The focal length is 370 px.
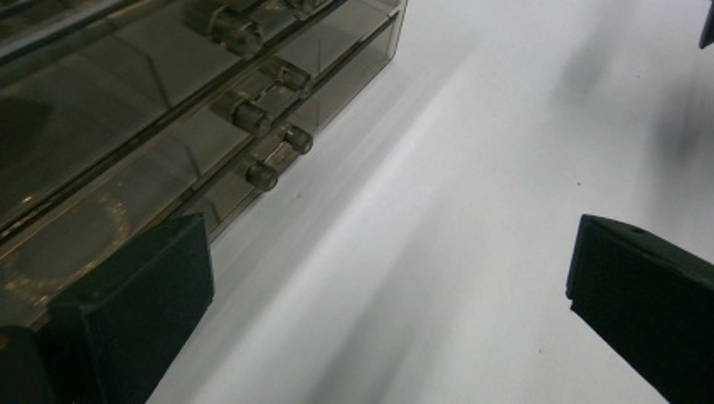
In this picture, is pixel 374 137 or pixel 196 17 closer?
pixel 196 17

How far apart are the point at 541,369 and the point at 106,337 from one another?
0.16 meters

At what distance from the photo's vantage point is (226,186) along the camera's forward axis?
0.483ft

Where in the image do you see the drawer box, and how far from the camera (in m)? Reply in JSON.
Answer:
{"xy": [167, 108], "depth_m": 0.100}

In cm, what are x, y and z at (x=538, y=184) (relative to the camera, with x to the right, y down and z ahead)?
(9.9, -1.0, 20.0)

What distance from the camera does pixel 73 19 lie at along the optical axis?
0.07m

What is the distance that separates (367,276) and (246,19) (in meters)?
0.11

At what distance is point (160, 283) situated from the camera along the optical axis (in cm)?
6.9

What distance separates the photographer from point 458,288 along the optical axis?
164 millimetres

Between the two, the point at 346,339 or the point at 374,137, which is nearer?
the point at 346,339

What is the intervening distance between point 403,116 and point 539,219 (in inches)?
3.64

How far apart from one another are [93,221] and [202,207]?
44 mm

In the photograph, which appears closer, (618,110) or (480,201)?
(480,201)

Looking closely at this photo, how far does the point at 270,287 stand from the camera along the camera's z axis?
154 millimetres

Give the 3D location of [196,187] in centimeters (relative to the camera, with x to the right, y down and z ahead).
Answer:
(-5.8, -0.5, 13.1)

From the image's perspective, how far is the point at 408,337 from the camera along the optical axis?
0.15 m

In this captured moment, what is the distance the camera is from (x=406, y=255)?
16.9 centimetres

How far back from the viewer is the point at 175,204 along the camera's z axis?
12.6 cm
